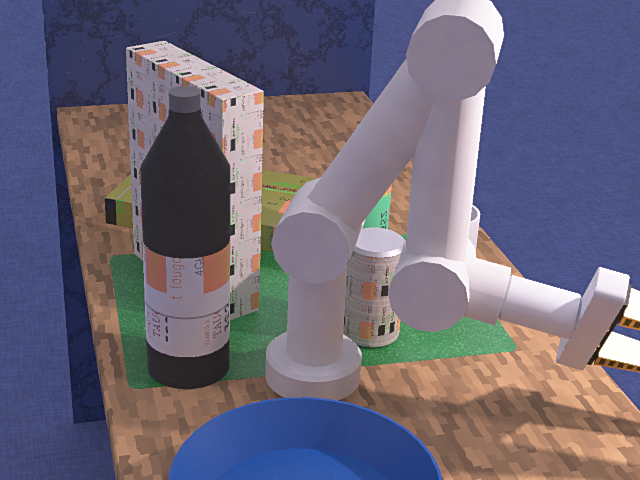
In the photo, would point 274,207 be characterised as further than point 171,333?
Yes

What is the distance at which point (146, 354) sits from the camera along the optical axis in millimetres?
1199

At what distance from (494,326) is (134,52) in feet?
1.713

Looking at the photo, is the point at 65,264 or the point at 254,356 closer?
the point at 254,356

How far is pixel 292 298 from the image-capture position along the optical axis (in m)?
1.108

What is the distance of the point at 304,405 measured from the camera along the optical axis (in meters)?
1.063

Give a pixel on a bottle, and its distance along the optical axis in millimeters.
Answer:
[186,248], 1069 millimeters

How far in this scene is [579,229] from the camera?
2.985 metres

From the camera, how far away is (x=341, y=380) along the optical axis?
112.3 centimetres

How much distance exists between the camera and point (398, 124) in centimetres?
99.0

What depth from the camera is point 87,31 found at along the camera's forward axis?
179.3cm

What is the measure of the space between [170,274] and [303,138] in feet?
2.360

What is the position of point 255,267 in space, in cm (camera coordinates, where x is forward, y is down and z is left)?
(126.0, 3.1, 7.4)

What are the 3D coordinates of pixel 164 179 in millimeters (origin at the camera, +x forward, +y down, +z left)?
(1040, -57, 147)

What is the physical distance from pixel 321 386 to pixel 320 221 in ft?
0.603

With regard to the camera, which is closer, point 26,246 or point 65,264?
point 65,264

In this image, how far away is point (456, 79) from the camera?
947 mm

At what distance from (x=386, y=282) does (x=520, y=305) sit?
0.180 metres
